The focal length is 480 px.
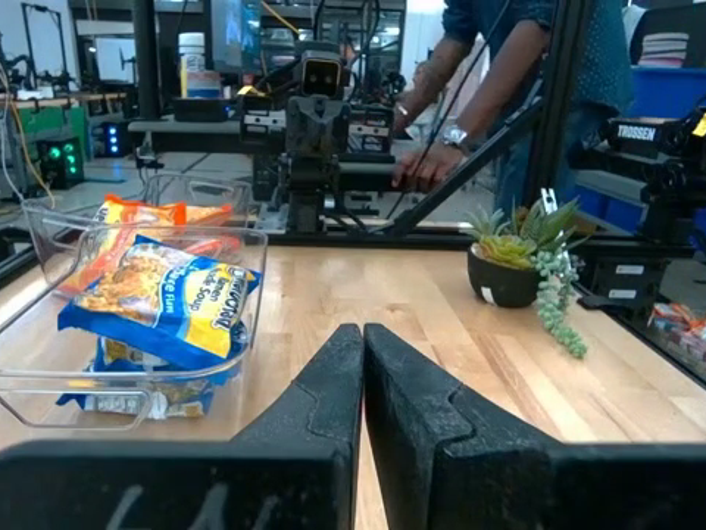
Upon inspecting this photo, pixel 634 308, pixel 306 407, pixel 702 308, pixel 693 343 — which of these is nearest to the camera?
pixel 306 407

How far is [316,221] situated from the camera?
0.757m

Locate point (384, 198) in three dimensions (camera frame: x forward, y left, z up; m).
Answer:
(1.145, -0.073, 0.159)

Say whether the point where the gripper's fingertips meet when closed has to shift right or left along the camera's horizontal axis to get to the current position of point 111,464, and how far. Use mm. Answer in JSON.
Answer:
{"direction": "left", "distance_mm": 20}

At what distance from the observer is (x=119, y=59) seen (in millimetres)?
5011

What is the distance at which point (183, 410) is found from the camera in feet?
1.162

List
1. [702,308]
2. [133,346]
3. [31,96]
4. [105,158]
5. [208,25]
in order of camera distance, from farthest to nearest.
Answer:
[105,158]
[31,96]
[702,308]
[208,25]
[133,346]

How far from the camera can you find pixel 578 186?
2.818 metres

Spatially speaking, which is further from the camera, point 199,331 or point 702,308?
point 702,308

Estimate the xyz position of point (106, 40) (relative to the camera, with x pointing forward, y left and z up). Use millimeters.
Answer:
(4839, 2599, 2366)

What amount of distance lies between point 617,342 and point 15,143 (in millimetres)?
4654

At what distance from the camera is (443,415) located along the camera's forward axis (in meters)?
0.066

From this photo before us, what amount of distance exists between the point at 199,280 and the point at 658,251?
0.749m

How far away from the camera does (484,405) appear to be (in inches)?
2.74

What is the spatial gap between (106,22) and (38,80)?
1.006 metres

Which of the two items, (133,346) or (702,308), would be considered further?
(702,308)

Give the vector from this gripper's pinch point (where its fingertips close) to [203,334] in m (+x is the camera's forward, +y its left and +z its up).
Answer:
(0.204, 0.103, -0.027)

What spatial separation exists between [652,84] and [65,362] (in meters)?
2.474

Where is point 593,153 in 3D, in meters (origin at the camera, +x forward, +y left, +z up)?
(0.949, -0.461, 0.214)

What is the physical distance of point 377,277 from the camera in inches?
25.27

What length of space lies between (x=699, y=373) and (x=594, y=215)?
2.470m

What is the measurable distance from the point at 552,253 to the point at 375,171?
60.2 cm

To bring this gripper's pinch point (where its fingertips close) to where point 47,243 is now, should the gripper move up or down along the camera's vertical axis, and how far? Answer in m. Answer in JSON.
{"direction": "up", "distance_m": 0.046}

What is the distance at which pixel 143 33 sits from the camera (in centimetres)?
103.3

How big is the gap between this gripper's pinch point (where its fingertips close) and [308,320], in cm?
41.0

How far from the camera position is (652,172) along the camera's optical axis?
2.603 feet

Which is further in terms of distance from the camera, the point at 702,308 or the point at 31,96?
the point at 31,96
